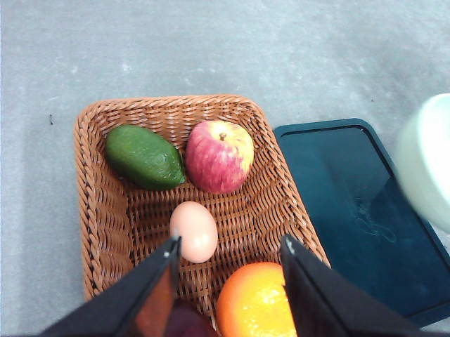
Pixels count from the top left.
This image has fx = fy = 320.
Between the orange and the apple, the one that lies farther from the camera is the apple.
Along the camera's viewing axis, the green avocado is 30.3 cm out.
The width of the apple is 6.9 cm.
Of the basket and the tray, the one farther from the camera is the tray.
